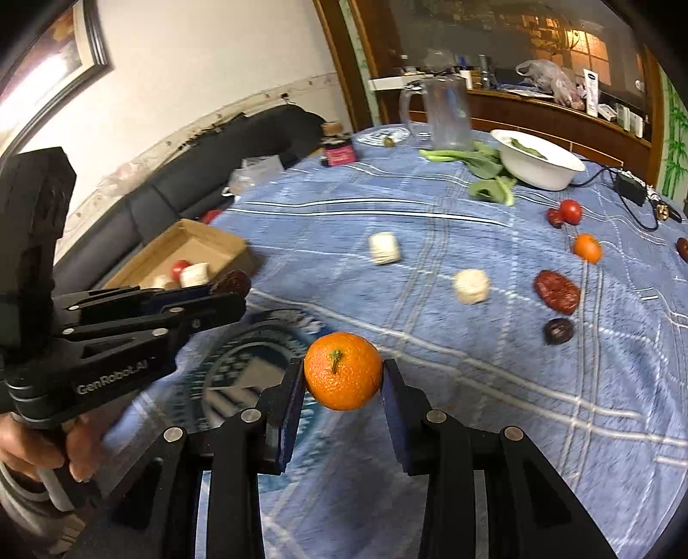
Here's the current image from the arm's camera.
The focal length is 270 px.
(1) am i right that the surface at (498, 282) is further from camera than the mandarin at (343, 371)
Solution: yes
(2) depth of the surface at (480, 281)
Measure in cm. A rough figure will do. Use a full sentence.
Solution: The depth of the surface at (480, 281) is 18 centimeters.
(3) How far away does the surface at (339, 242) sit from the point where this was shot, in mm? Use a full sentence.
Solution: The distance from the camera to the surface at (339, 242) is 281 millimeters.
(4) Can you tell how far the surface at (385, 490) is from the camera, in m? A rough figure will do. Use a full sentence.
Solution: In this image, the depth of the surface at (385, 490) is roughly 0.12 meters.
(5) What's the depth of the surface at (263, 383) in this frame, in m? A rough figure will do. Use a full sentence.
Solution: The z-distance from the camera to the surface at (263, 383) is 0.18 meters.
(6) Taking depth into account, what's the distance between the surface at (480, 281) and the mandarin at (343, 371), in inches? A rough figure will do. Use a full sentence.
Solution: In the real scene, the surface at (480, 281) and the mandarin at (343, 371) are separated by 5 inches, point to point.
